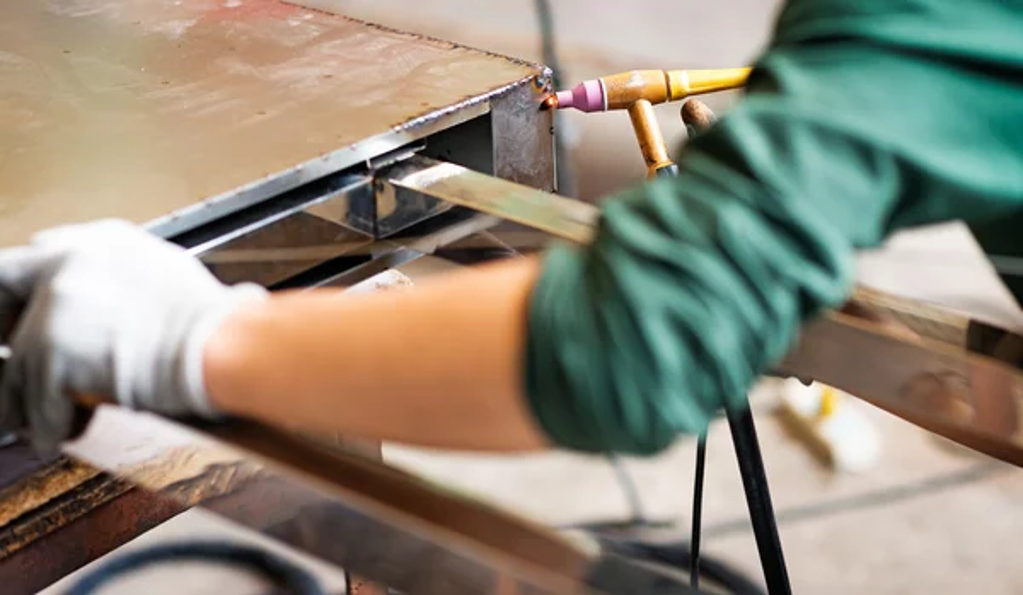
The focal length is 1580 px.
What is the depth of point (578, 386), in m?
0.842
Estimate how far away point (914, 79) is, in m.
0.833
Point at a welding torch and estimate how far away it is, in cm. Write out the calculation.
Position in the image: (645, 99)
Opposite edges: (546, 108), (744, 84)
Apparent size = sqrt((744 - 546)^2 + (108 - 84)^2) = 199 px
Physical size: about 17.0 cm
Depth = focal length * physical size / apparent size = 1580 * 17.0 / 199 = 135.0 cm
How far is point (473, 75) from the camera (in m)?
1.310
